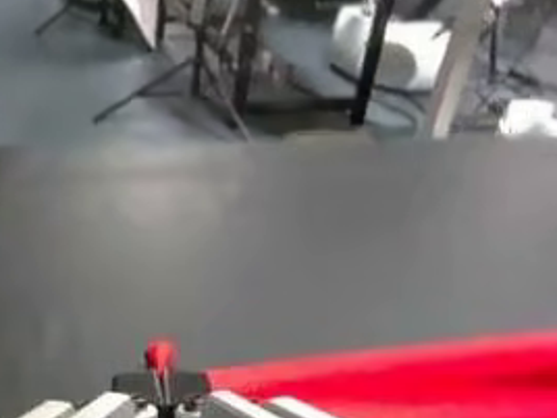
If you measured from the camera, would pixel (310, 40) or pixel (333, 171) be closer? pixel (333, 171)
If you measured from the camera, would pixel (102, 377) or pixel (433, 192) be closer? pixel (102, 377)
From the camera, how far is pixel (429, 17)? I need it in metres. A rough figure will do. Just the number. 3.1
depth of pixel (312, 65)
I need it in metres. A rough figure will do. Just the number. 3.3
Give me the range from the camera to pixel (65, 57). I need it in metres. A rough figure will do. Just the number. 3.0
